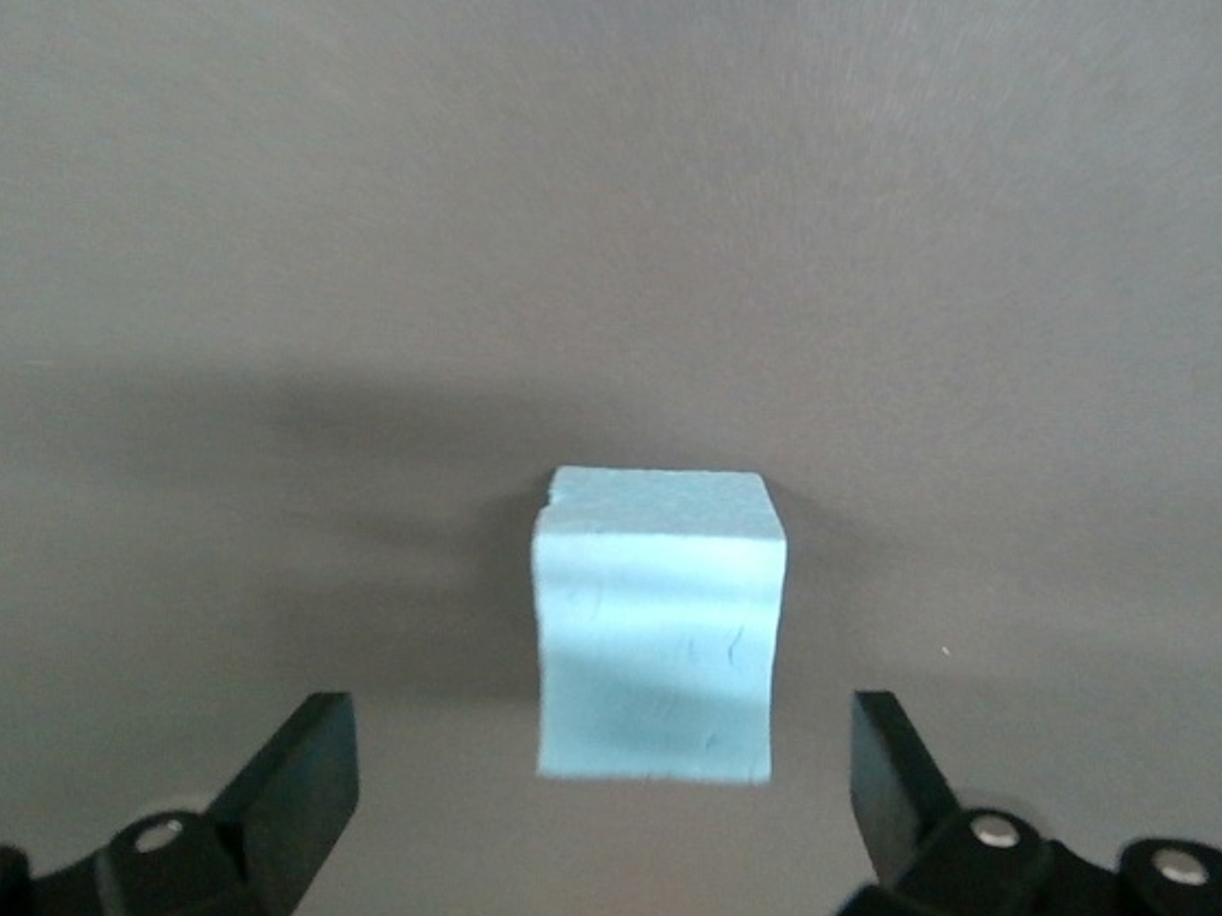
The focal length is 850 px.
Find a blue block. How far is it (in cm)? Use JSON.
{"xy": [659, 619], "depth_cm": 19.3}
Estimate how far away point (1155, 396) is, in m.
0.248
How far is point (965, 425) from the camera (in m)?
0.250
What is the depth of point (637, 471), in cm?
25.3
